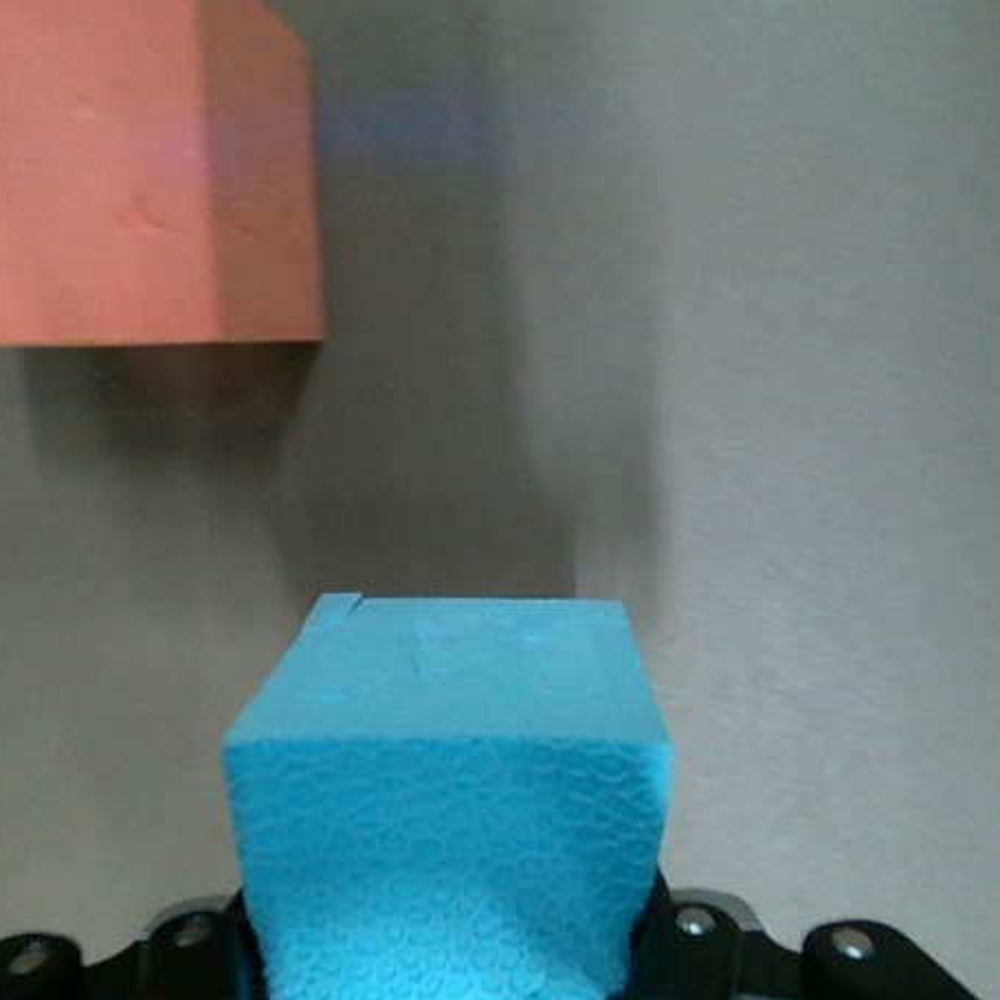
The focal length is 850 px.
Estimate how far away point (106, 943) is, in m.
0.23
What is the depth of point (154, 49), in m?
0.13
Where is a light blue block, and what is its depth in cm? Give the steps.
Pixel: (451, 768)
Edges: (236, 825), (662, 825)
Span in pixels = 662 - 236 = 426 px
True span ≈ 5.7 cm
Distance = focal length · true span / span in pixels = 850 · 5.7 / 426 = 11.4 cm
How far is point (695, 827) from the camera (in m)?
0.21
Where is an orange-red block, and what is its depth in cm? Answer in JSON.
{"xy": [84, 170], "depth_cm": 13.0}
